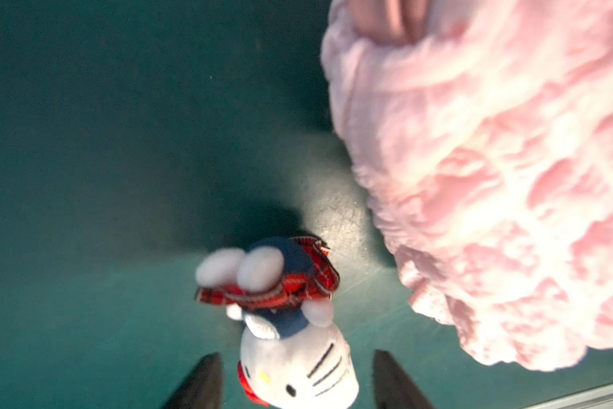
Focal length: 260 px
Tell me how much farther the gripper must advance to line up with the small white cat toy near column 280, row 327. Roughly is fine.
1 cm
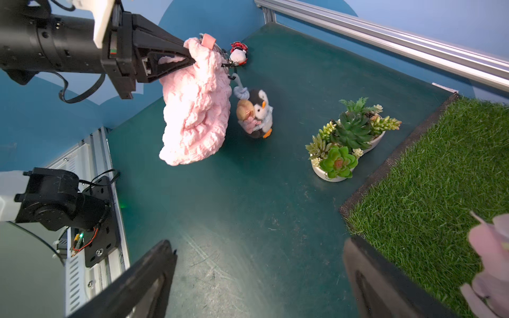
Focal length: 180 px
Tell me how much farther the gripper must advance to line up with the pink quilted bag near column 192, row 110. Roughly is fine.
16 cm
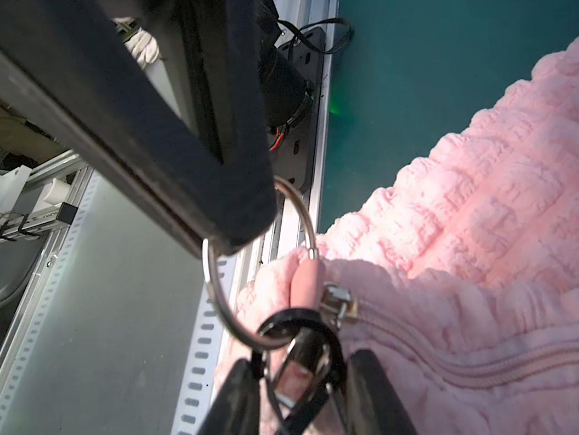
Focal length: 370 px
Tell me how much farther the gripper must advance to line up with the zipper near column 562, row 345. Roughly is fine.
3 cm
